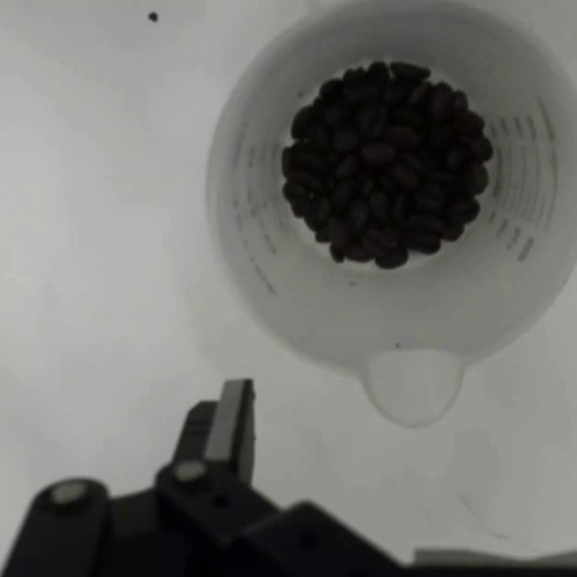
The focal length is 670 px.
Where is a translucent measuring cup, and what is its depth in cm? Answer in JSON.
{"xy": [399, 325], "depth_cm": 23.6}
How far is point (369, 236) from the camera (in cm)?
22.3
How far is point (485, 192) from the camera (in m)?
0.223
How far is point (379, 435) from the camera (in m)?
0.251
